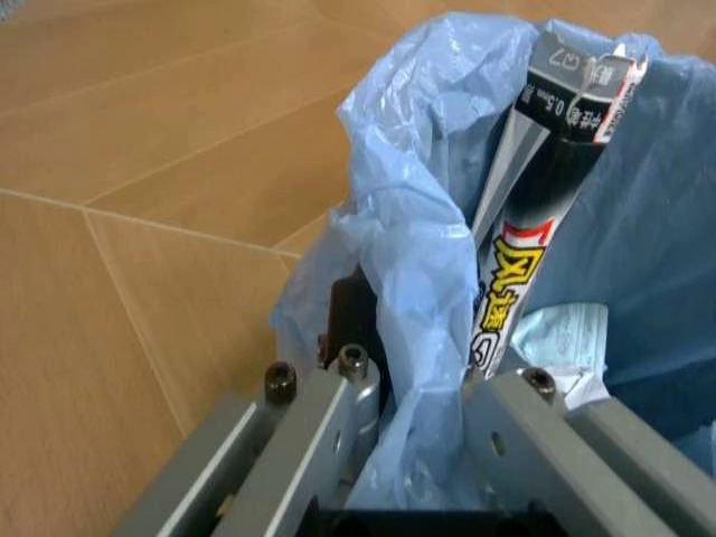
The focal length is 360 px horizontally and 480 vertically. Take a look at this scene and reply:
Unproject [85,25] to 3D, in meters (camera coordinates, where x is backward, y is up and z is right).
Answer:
(-0.512, 0.262, -0.385)

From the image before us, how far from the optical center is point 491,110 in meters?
0.140

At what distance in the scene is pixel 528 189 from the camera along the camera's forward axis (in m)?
0.152

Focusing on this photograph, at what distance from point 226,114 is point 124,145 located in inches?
4.94

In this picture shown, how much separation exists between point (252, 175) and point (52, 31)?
0.329m

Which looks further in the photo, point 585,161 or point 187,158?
point 187,158

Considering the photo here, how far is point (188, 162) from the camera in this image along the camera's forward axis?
1.436 feet

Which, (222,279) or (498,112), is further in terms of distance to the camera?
(222,279)

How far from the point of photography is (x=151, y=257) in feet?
1.229

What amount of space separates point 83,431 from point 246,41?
1.508 ft

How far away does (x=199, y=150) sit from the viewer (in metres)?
0.450

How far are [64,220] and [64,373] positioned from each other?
0.130m

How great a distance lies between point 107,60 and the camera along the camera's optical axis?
48.9 centimetres

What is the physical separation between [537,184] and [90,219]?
16.70 inches

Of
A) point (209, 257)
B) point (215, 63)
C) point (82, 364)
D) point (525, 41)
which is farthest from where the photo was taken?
point (215, 63)

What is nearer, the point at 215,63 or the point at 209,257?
the point at 209,257

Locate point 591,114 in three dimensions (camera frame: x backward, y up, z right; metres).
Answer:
(-0.134, 0.043, 0.088)

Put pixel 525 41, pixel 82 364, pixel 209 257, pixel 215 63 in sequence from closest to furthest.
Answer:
pixel 525 41 < pixel 82 364 < pixel 209 257 < pixel 215 63

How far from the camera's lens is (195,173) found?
0.432 metres

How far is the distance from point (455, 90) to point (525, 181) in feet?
0.150

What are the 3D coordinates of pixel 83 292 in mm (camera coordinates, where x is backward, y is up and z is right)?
(-346, -16, -262)

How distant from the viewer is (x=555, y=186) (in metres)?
0.147

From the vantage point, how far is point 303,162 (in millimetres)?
475
